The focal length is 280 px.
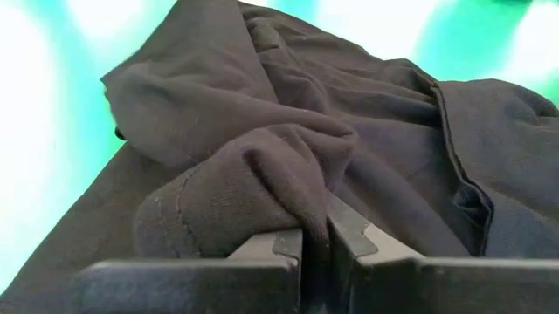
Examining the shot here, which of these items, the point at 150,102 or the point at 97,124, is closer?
the point at 150,102

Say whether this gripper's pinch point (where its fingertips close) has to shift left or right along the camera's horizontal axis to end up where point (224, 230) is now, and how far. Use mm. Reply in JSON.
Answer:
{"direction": "left", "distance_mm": 25}

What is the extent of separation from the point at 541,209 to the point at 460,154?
0.170ft

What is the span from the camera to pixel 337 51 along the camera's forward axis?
0.260 metres

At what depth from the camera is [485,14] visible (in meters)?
0.345

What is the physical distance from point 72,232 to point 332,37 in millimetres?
249

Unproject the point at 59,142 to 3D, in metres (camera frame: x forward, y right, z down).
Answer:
(0.192, -0.149, -0.009)

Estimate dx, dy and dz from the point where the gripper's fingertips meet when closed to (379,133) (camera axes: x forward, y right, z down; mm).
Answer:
(90, 62, -35)

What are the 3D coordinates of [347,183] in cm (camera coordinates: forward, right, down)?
(18.2, 4.5, 1.8)

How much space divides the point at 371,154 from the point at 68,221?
7.18 inches

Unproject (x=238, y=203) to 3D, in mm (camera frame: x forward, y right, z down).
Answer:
(77, -11, 13)

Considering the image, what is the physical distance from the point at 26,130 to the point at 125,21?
136 millimetres

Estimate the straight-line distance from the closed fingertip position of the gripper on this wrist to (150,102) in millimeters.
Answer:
99

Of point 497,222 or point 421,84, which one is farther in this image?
point 421,84

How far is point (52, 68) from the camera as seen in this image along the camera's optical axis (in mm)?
227

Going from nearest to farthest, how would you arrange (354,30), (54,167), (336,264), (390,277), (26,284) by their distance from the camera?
(390,277), (336,264), (26,284), (54,167), (354,30)

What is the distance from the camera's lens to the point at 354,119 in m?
0.201

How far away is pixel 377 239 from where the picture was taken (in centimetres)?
6.5

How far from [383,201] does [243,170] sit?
12.5 cm

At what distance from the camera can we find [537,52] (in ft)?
1.024

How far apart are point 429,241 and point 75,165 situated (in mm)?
228

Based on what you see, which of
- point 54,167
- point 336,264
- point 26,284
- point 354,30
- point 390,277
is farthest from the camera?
point 354,30

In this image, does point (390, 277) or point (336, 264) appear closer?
point (390, 277)

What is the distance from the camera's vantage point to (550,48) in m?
0.320

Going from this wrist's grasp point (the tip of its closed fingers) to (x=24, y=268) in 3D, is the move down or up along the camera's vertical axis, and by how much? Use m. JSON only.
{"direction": "down", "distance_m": 0.037}

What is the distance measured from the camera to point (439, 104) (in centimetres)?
20.1

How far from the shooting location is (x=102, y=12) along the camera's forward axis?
27.1 centimetres
